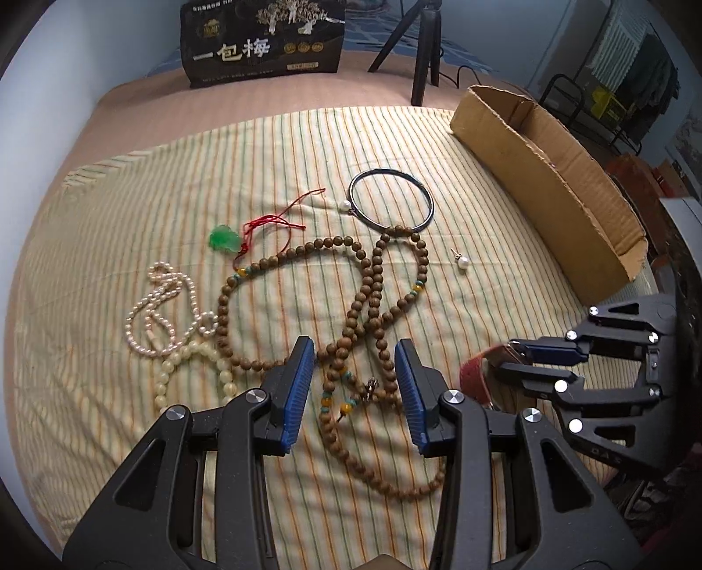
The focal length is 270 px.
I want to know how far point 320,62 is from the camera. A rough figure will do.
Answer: The camera is 305 millimeters from point 320,62.
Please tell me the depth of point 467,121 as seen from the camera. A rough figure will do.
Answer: It's about 239 millimeters away.
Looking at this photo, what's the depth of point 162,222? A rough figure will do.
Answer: 170 millimeters.
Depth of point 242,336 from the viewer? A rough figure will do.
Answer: 148 millimeters or so.
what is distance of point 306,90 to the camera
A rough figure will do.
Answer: Estimated at 288 millimeters.
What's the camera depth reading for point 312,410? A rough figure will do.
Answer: Somewhere near 136 millimeters.
